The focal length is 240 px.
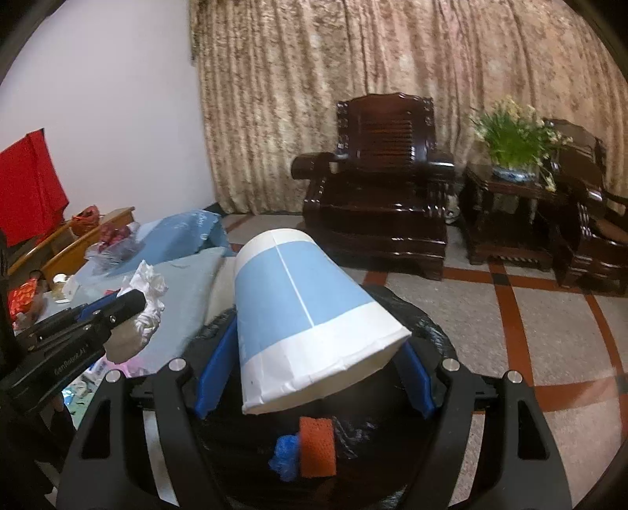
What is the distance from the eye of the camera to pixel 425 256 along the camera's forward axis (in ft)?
3.56

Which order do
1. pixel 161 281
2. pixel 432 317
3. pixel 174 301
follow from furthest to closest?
pixel 432 317
pixel 174 301
pixel 161 281

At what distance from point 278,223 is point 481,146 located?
1764mm

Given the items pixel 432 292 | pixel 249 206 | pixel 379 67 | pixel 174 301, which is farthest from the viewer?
pixel 249 206

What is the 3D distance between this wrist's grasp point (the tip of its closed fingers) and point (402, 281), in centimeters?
112.1

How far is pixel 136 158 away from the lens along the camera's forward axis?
5.055 ft

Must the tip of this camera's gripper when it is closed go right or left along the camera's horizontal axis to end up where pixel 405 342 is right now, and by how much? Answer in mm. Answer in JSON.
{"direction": "right", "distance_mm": 35}

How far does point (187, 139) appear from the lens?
2.01m

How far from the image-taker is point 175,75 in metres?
1.61

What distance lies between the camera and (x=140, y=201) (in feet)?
5.50

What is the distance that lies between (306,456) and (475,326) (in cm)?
83.4

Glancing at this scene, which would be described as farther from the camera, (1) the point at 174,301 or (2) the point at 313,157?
(2) the point at 313,157

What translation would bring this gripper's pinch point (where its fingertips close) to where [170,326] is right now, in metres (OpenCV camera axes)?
(-0.241, 0.080, 0.209)

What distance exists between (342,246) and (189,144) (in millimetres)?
1979

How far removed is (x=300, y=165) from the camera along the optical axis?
1.18m

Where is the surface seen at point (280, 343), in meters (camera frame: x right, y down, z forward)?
(-0.012, 0.030, 0.081)

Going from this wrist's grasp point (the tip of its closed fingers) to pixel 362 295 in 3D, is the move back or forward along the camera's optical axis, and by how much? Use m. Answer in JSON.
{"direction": "back", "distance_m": 0.031}

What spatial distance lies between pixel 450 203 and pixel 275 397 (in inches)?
71.56

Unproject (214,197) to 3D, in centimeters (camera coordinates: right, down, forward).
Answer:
(-114.4, -68.5, 252.2)

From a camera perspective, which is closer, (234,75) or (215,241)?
(215,241)

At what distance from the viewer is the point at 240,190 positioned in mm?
2374

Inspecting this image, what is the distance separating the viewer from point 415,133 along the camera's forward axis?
1.35 meters

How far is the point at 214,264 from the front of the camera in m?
0.48

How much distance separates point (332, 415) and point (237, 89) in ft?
8.22

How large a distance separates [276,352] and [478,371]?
878mm

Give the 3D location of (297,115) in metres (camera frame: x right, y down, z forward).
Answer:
(-0.147, -1.214, 1.807)

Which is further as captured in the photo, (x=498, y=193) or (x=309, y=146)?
(x=309, y=146)
